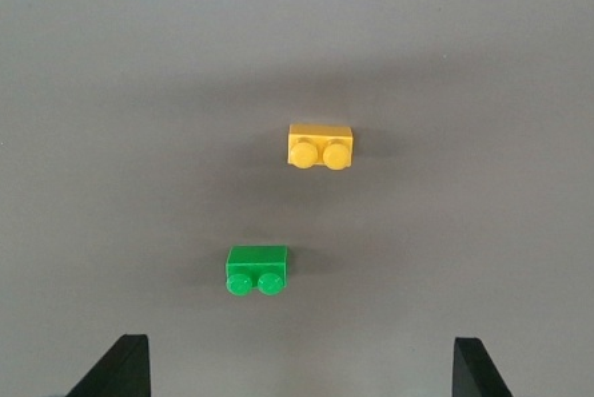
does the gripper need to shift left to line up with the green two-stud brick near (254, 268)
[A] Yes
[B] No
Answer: A
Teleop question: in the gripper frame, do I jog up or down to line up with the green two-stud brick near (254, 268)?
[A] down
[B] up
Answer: A
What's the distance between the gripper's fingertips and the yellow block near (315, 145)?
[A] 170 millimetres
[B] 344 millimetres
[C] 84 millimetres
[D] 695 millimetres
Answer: B
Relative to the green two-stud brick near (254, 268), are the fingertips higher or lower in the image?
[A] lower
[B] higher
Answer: A
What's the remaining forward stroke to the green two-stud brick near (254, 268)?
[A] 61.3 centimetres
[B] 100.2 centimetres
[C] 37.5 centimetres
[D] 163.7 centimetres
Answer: C
